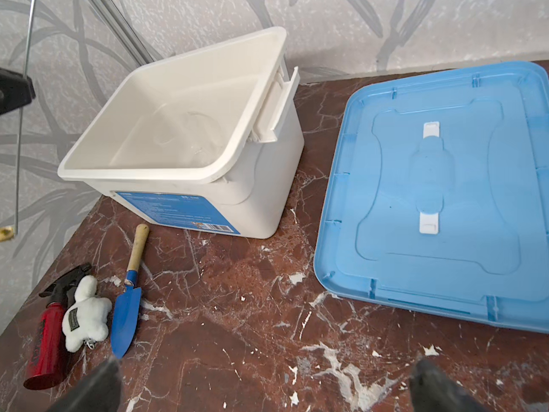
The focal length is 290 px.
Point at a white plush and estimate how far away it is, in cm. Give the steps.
Location: (94, 307)
Edge pixels: (66, 311), (106, 317)
Size in pixels = sqrt((106 - 66)^2 + (317 - 311)^2) = 40 px
Real size ≈ 5.9 cm
Depth = focal length * real size / size in pixels = 290 * 5.9 / 40 = 42.8 cm
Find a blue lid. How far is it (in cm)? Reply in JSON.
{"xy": [455, 227], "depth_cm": 31.8}
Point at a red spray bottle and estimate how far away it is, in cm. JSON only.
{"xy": [48, 357], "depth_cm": 42.7}
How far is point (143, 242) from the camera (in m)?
0.520
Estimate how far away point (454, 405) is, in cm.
7.2
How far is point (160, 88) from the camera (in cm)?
52.4
